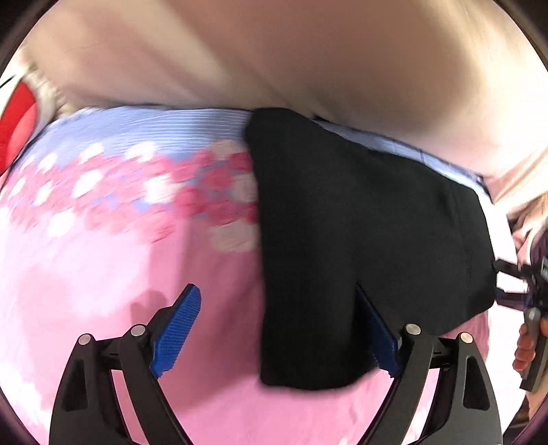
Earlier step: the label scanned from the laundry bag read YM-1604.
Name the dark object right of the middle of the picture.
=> A piece of black fabric
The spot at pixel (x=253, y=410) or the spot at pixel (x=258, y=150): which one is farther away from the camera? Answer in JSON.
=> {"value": "spot at pixel (x=258, y=150)"}
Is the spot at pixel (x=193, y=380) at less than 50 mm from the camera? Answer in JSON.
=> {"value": false}
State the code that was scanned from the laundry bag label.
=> YM-1604
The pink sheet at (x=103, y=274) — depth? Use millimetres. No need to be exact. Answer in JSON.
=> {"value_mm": 126}
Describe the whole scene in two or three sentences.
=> A piece of black fabric is bunched up over a pink cloth that has a floral pattern and a blue band along its far side. Black gripper fingers, with blue parts on their inner sides, reach in from the bottom of the picture. A blurry beige surface runs behind the cloth, and part of a hand shows at the right edge.
